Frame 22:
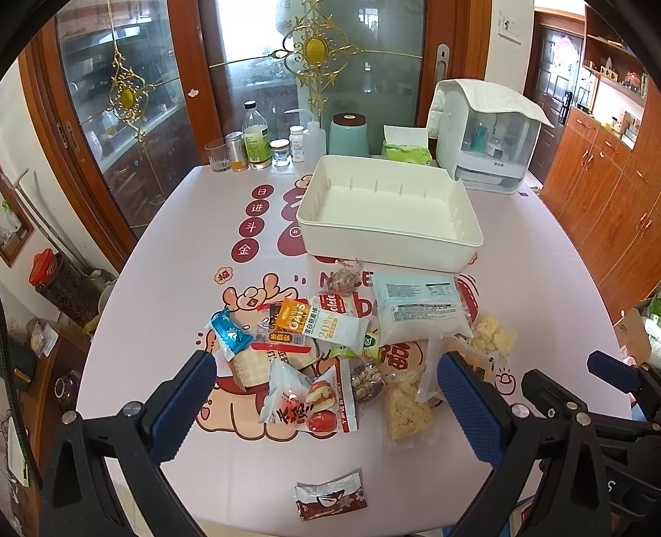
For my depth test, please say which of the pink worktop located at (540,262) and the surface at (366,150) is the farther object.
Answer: The surface at (366,150).
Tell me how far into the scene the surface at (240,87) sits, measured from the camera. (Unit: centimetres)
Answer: 60.0 centimeters.
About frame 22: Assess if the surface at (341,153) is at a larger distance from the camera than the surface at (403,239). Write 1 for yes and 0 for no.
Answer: 1
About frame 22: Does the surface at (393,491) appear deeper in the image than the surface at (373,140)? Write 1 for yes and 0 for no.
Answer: 0
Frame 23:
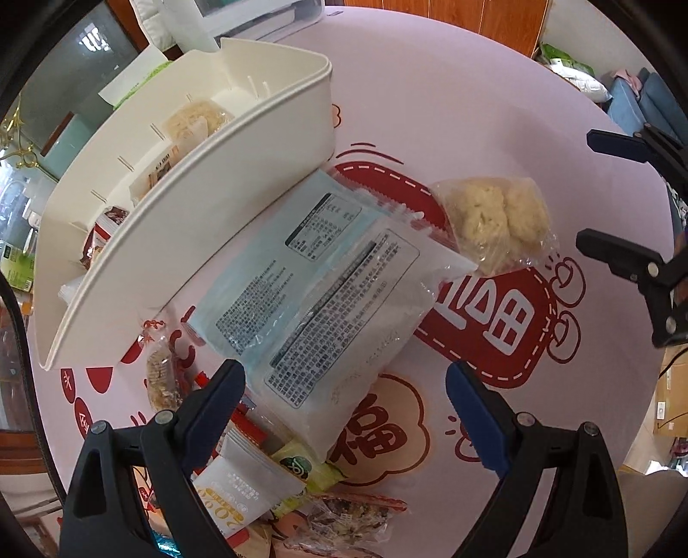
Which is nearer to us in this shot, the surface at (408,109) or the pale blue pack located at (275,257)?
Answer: The pale blue pack located at (275,257).
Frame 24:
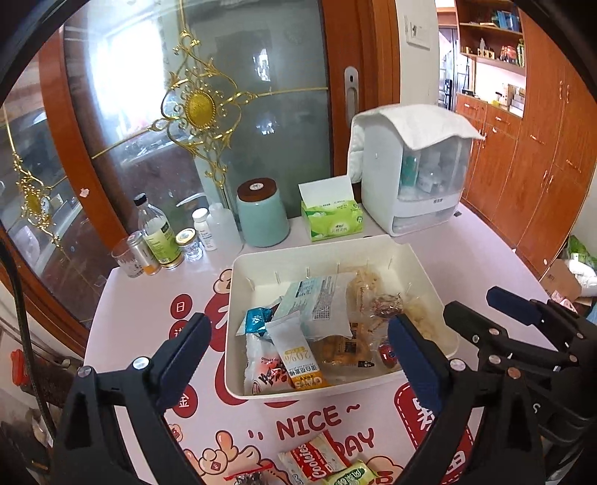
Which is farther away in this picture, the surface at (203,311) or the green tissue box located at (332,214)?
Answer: The green tissue box located at (332,214).
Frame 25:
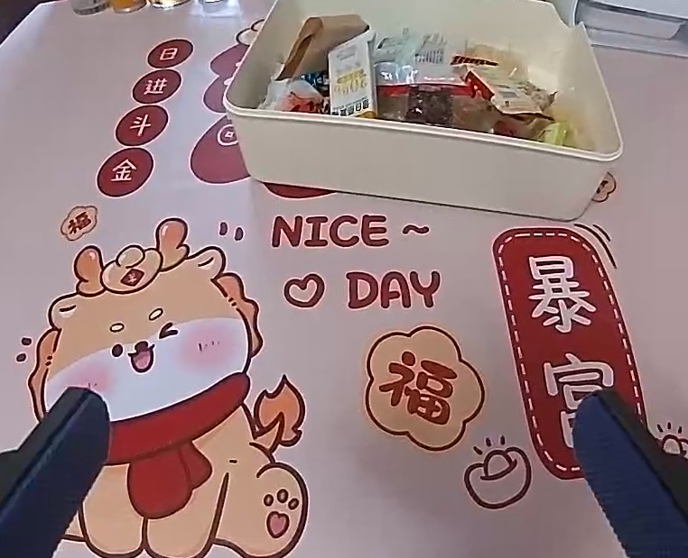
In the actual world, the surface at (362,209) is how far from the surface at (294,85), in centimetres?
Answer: 12.6 centimeters.
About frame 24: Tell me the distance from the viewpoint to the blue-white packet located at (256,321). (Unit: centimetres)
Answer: 33.3 centimeters.
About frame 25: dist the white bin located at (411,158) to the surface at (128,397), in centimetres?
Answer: 27.3 centimeters.
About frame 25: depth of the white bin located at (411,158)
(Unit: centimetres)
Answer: 41.7 centimeters.
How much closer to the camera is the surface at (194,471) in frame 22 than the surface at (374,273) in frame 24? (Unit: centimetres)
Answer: 18.2 centimeters.
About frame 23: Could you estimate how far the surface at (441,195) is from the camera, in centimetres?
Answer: 15.4 centimeters.
